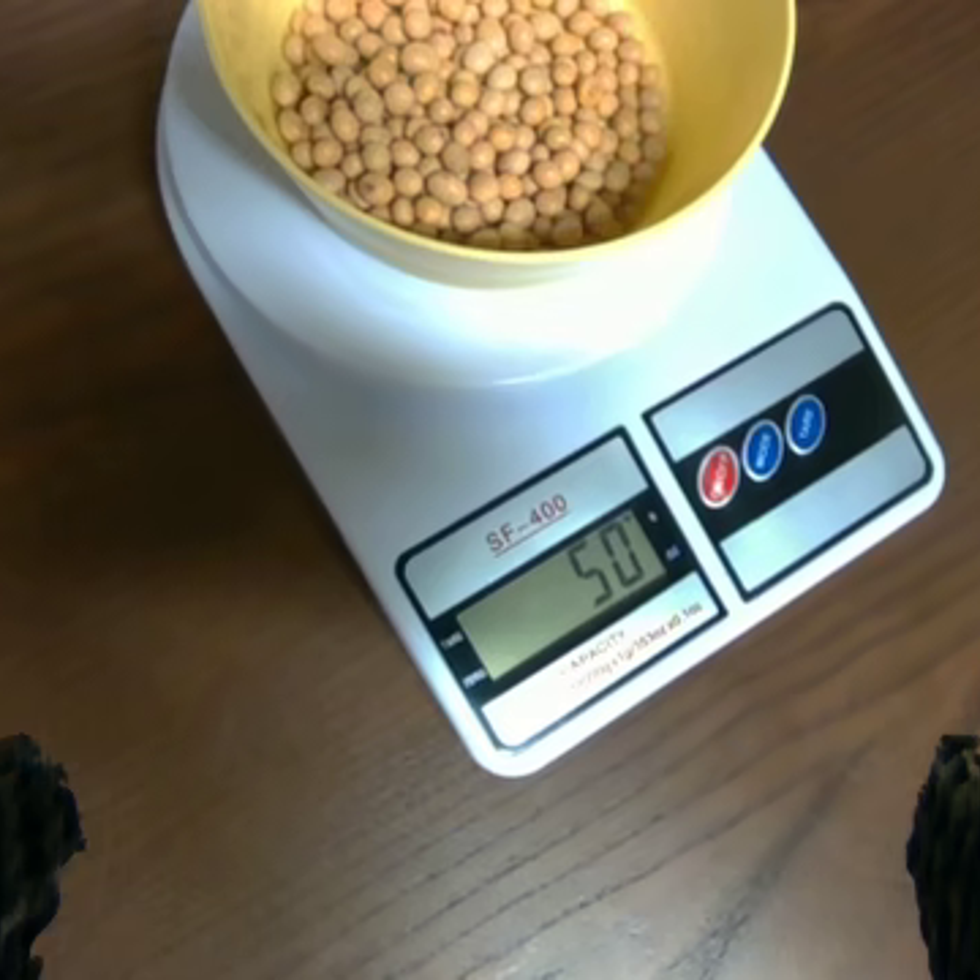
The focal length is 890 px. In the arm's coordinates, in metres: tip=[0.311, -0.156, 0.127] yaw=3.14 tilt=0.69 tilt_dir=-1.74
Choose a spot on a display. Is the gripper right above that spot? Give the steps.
Display: pixel (605, 567)
Spot straight below the gripper: (422, 736)
Error right in the image: about 0.043 m
Error up in the image: about 0.042 m
Image right, in the arm's axes = (cos(yaw), sin(yaw)) = (cos(3.14), sin(3.14)) = (-1.000, 0.002)
Image up, in the arm's axes = (-sin(yaw), cos(yaw)) = (-0.002, -1.000)
Move = error right * image right + error up * image up = 0.043 * (-1.000, 0.002) + 0.042 * (-0.002, -1.000) = (-0.043, -0.042) m
Target = tip + move = (0.311, -0.156) + (-0.043, -0.042) = (0.268, -0.198) m
Distance to move = sqrt((-0.043)^2 + (-0.042)^2) = 0.060 m
Lined up (within 0.02 m)? 0.060 >= 0.02, so no
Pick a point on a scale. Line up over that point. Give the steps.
Scale: pixel (592, 513)
Spot straight below the gripper: (422, 736)
Error right in the image: about 0.039 m
Error up in the image: about 0.055 m
Image right, in the arm's axes = (cos(yaw), sin(yaw)) = (cos(3.14), sin(3.14)) = (-1.000, 0.002)
Image up, in the arm's axes = (-sin(yaw), cos(yaw)) = (-0.002, -1.000)
Move = error right * image right + error up * image up = 0.039 * (-1.000, 0.002) + 0.055 * (-0.002, -1.000) = (-0.039, -0.055) m
Target = tip + move = (0.311, -0.156) + (-0.039, -0.055) = (0.272, -0.211) m
Distance to move = sqrt((-0.039)^2 + (-0.055)^2) = 0.067 m
Lined up before moving (within 0.02 m)? 0.067 >= 0.02, so no
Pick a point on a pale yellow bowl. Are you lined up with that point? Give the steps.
Pale yellow bowl: pixel (725, 63)
Spot straight below the gripper: (422, 736)
Error right in the image: about 0.059 m
Error up in the image: about 0.148 m
Image right, in the arm's axes = (cos(yaw), sin(yaw)) = (cos(3.14), sin(3.14)) = (-1.000, 0.002)
Image up, in the arm's axes = (-sin(yaw), cos(yaw)) = (-0.002, -1.000)
Move = error right * image right + error up * image up = 0.059 * (-1.000, 0.002) + 0.148 * (-0.002, -1.000) = (-0.059, -0.148) m
Target = tip + move = (0.311, -0.156) + (-0.059, -0.148) = (0.252, -0.304) m
Distance to move = sqrt((-0.059)^2 + (-0.148)^2) = 0.159 m
Lined up (within 0.02 m)? 0.159 >= 0.02, so no
